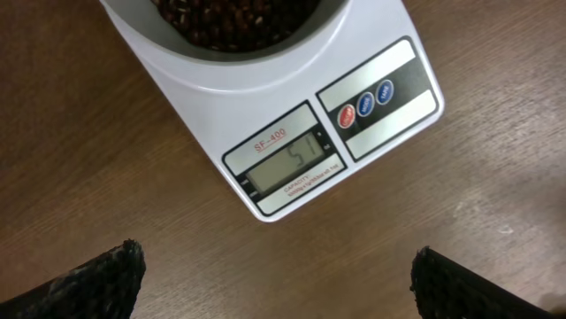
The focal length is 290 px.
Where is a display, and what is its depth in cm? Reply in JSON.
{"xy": [303, 151], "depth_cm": 19.4}
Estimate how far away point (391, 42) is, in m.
0.178
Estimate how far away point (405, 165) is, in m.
0.217
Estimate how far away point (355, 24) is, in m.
0.173
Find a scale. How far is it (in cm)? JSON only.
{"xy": [297, 109], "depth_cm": 18.5}
